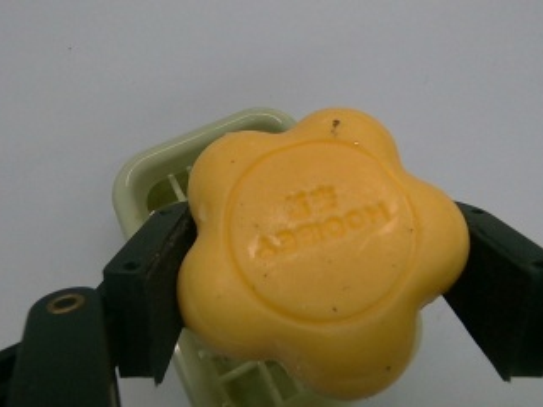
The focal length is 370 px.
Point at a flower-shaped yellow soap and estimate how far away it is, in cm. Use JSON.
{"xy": [330, 250], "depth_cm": 6.6}
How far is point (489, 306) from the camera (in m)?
0.075
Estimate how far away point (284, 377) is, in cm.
14.1
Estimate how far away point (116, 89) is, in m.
0.208
